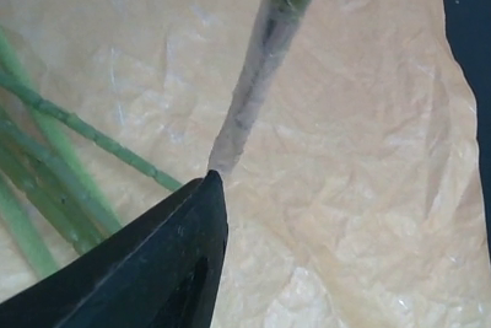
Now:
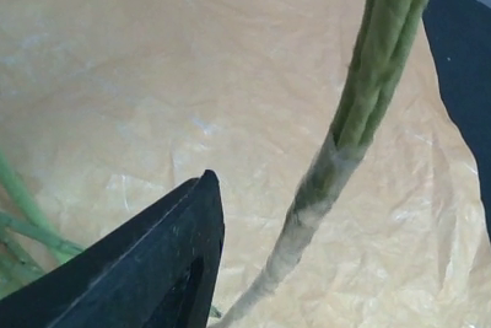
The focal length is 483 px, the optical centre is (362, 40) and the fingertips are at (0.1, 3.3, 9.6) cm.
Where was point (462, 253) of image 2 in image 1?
[451, 188]
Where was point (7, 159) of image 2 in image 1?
out of view
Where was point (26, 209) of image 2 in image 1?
[5, 61]
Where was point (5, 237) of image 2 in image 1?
out of view
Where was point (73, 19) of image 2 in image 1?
out of view
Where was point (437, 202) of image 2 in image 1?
[432, 134]
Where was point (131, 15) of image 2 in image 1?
out of view
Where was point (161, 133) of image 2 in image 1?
[157, 14]
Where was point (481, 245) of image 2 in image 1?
[471, 183]
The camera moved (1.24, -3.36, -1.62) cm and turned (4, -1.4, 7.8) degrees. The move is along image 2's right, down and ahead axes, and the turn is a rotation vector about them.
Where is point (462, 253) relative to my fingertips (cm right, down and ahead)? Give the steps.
In image 1: (451, 188)
Lens distortion: small
Without the rotation = (451, 188) rotated by (-4, 1.4, -7.8) degrees = (488, 212)
Parallax in y = 212 − 253 = -41 px
Pixels from centre = 212 − 40 = 172 px
Depth = (focal length × move down − pixels from centre × move ahead) ÷ parallax = (483 × (-3.36) − 172 × (-1.62)) ÷ (-41) = (-1622.88 − (-278.64)) ÷ (-41) = -1344.24 ÷ (-41) = 32.8 cm
Right of the camera ≈ 6.8 cm
Down from the camera ≈ 14.6 cm
Offset = (right, down, depth) − fingertips = (6.8, 14.6, 32.8) − (0.1, 3.3, 9.6) = (6.7, 11.3, 23.2) cm
Between the fingers? no
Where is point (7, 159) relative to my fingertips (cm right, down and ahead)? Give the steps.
In image 1: out of view, so can't triangulate
Estimated depth ≈ 22.5 cm
Right of the camera ≈ -16.8 cm
Down from the camera ≈ 5.6 cm
Offset = (right, down, depth) − fingertips = (-16.8, 5.6, 22.5) − (0.1, 3.3, 9.6) = (-16.9, 2.3, 12.9) cm
Between the fingers? no
